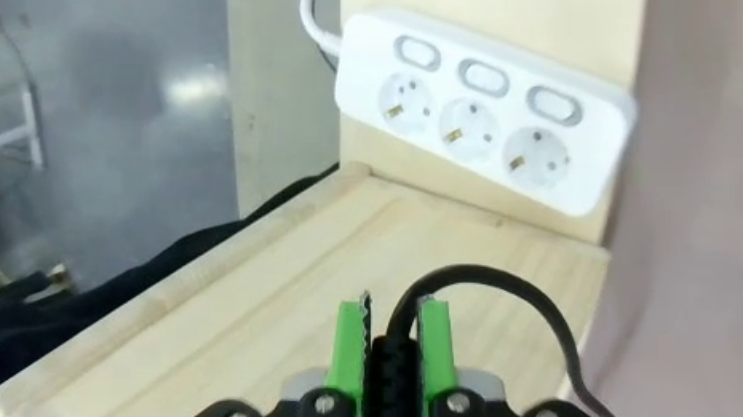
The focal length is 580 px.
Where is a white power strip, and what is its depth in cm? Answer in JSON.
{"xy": [521, 119], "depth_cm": 30.4}
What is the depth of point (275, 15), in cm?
171.9
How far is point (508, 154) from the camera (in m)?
0.32
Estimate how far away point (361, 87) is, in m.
0.35
